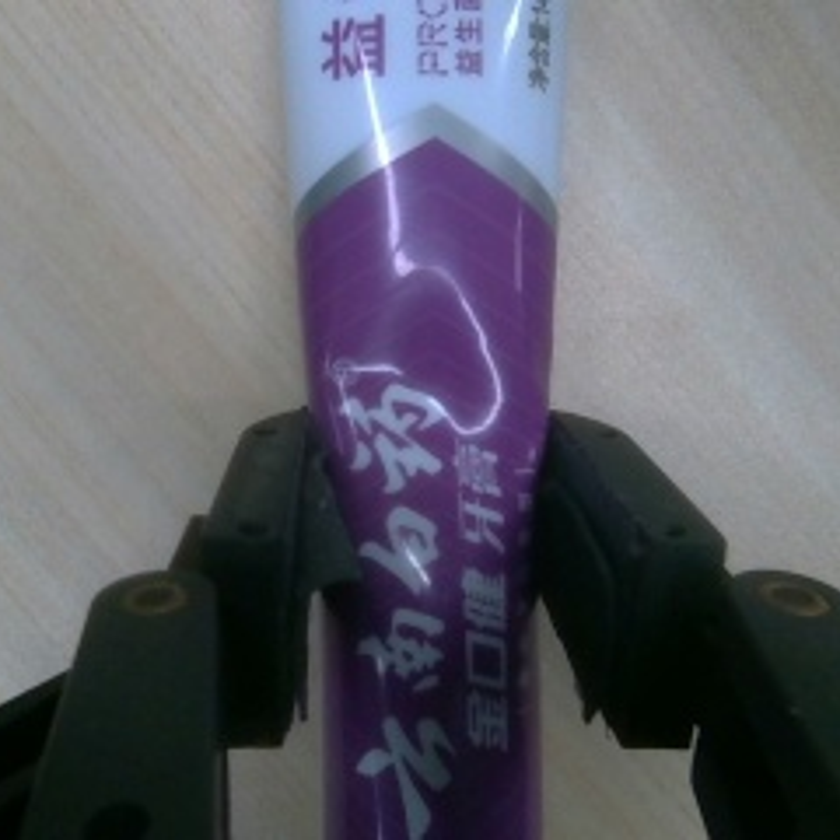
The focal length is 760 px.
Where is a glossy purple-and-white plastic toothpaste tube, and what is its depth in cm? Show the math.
Position in the image: (421, 78)
Edges: (316, 420), (544, 420)
Apparent span = 544 - 316 = 228 px
True span ≈ 2.5 cm
Distance = focal length · true span / apparent span = 760 · 2.5 / 228 = 8.3 cm
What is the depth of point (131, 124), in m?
0.116
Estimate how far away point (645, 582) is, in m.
0.069
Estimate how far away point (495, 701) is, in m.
0.084
